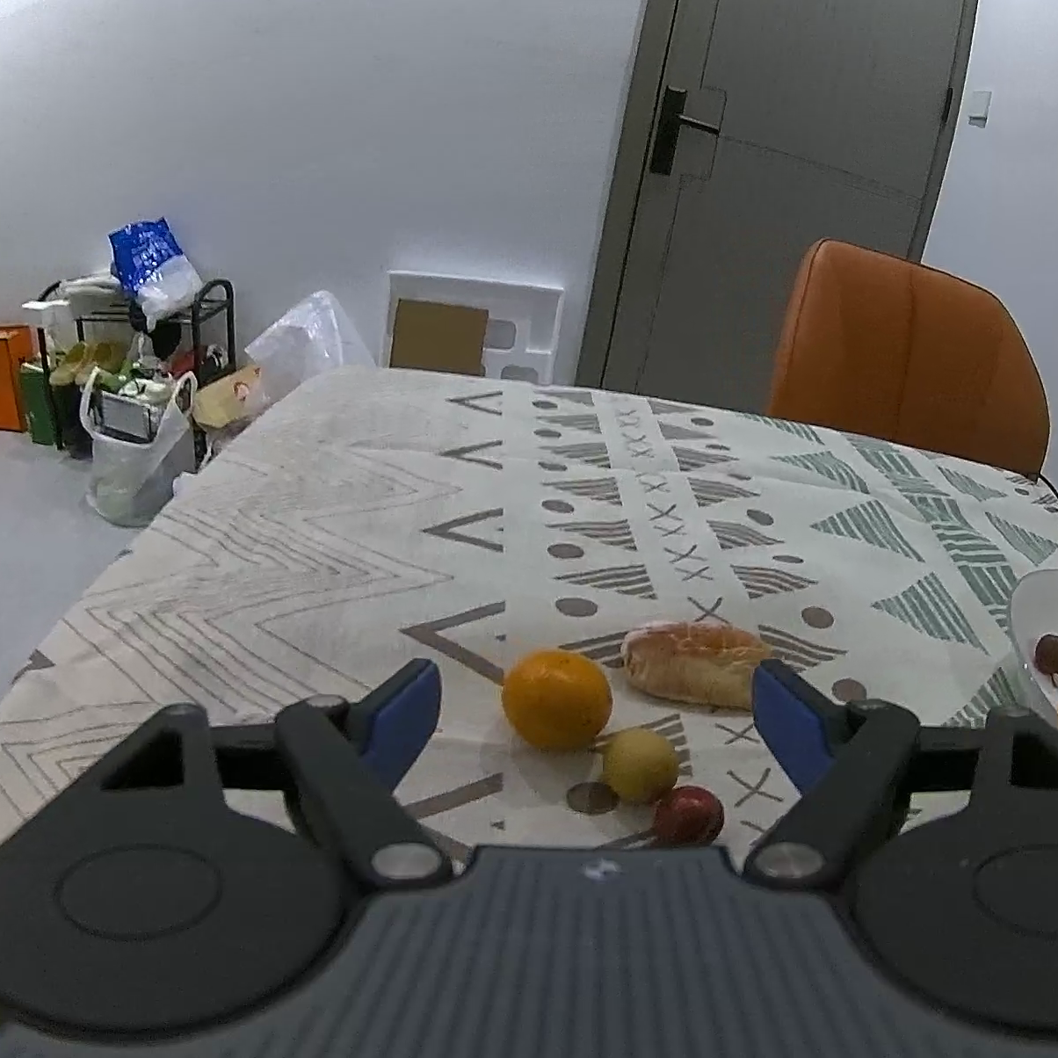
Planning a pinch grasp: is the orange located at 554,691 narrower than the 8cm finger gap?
yes
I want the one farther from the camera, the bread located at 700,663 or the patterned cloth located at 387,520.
the patterned cloth
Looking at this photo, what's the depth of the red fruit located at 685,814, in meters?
roughly 0.193m
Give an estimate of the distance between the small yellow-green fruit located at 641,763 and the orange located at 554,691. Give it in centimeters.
roughly 3.9cm
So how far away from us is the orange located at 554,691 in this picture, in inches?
roughly 8.6in
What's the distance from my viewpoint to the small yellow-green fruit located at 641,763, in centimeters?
roughly 20.6cm
